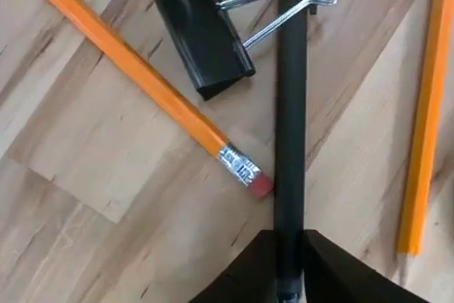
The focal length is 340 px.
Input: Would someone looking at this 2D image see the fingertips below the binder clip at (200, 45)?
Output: Yes.
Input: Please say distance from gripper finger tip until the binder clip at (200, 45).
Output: 0.069 meters.
